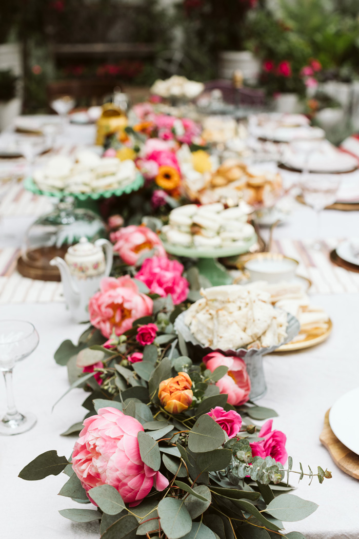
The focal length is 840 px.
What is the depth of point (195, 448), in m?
1.14
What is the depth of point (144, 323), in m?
1.44
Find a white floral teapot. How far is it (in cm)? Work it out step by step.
Location: (83, 273)
Opposite edges: (73, 317), (96, 239)
Size in the image = sqrt((96 - 73)^2 + (317 - 239)^2) = 81 px
Physical size ≈ 16.2 cm
Depth = focal length * physical size / size in the image = 840 * 16.2 / 81 = 168.0 cm
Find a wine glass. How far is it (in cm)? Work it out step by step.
Location: (319, 194)
Opposite edges: (317, 249), (320, 173)
Size in the image = sqrt((320 - 317)^2 + (249 - 173)^2) = 76 px
Physical size ≈ 18.7 cm
Depth = focal length * physical size / size in the image = 840 * 18.7 / 76 = 206.7 cm
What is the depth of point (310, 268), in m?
1.98
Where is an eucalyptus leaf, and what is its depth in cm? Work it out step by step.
Location: (291, 507)
Opposite edges: (266, 507), (316, 508)
Size in the image = sqrt((316 - 266)^2 + (508 - 507)^2) = 50 px
Physical size ≈ 6.8 cm
Depth = focal length * physical size / size in the image = 840 * 6.8 / 50 = 114.2 cm
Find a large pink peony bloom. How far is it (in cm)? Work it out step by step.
Location: (114, 456)
Opposite edges: (86, 419), (144, 497)
Size in the image = sqrt((144 - 86)^2 + (497 - 419)^2) = 97 px
Physical size ≈ 13.2 cm
Depth = focal length * physical size / size in the image = 840 * 13.2 / 97 = 114.3 cm
